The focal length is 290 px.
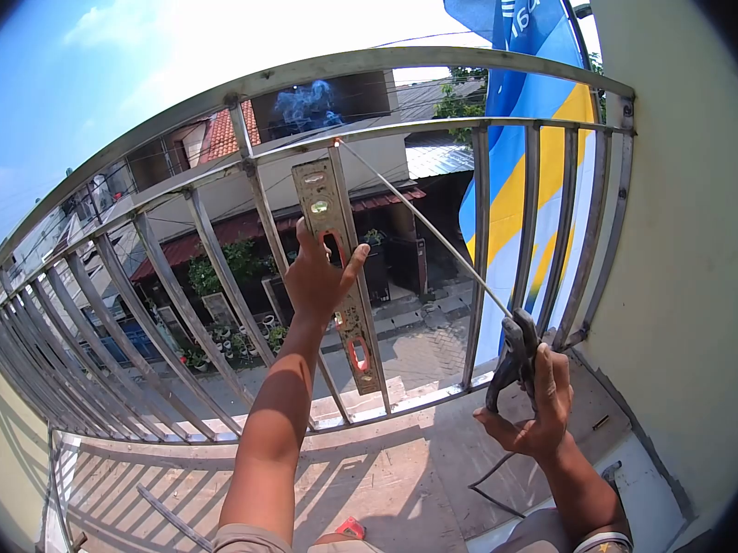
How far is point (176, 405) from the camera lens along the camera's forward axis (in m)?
0.607

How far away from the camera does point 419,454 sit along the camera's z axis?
0.740 meters

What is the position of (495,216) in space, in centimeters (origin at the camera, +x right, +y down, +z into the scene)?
(56.4, -26.6, 115.7)

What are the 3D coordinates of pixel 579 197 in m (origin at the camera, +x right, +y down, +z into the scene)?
(0.771, -0.287, 0.797)

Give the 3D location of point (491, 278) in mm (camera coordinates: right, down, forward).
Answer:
(577, 11, 1254)

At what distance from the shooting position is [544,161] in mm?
784

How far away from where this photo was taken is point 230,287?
1.477ft

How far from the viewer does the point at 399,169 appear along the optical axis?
19.968 feet

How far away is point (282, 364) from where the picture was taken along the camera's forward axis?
0.364 m

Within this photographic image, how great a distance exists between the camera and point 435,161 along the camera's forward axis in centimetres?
651.5

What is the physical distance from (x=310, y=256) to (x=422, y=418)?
711 mm

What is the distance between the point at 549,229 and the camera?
897 millimetres

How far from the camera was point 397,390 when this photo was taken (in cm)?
93.5
